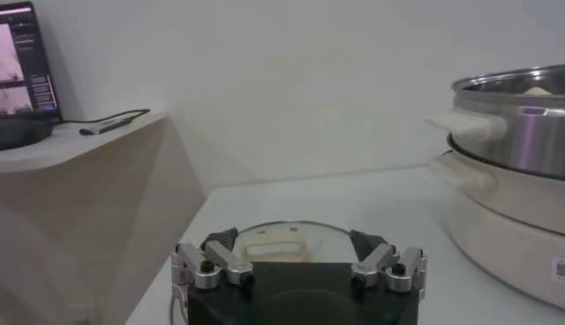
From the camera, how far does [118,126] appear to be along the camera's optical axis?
19.51 inches

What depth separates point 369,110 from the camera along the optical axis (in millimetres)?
652

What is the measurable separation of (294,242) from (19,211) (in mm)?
853

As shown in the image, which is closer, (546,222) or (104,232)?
(546,222)

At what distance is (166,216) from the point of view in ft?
2.541

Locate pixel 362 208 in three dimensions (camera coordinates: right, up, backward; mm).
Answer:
(145, -83, -536)

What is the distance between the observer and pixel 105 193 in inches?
29.77

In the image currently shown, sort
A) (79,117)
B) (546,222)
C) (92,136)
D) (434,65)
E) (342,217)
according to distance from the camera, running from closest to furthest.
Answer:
(546,222)
(92,136)
(342,217)
(434,65)
(79,117)

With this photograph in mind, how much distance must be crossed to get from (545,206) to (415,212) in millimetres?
241

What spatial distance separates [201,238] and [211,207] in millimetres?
115

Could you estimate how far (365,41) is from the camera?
0.604m

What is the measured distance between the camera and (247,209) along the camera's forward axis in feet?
1.942

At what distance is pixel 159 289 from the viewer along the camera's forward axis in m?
0.396

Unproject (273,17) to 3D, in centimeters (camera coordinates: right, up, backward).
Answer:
(-2.2, 30.1, -59.6)

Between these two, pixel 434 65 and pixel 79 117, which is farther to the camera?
pixel 79 117

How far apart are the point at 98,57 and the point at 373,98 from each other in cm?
61.9

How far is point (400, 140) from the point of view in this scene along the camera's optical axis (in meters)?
0.671

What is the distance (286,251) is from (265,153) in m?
0.371

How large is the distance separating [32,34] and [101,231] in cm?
50.1

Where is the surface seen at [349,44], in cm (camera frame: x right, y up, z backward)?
(13.7, 24.9, -60.7)

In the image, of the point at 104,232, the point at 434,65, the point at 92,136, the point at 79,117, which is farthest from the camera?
the point at 104,232

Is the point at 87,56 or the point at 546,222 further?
the point at 87,56

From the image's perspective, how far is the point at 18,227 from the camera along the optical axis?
806mm
